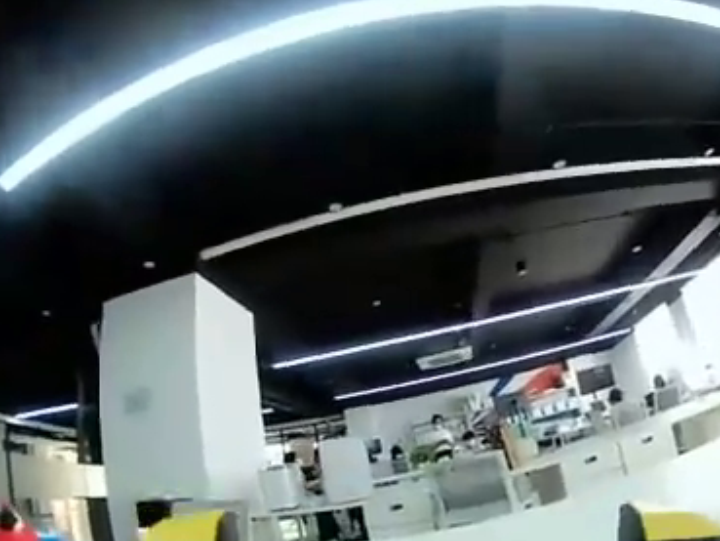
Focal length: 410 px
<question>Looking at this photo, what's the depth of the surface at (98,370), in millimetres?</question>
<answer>3399mm.</answer>
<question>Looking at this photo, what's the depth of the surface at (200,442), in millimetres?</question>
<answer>2623mm.</answer>
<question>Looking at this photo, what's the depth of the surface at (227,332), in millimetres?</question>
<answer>3551mm.</answer>
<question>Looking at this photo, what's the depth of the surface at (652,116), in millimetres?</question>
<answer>2670mm.</answer>
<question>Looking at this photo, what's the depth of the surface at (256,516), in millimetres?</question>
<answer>2373mm.</answer>
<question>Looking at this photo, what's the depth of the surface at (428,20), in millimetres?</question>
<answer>2027mm.</answer>
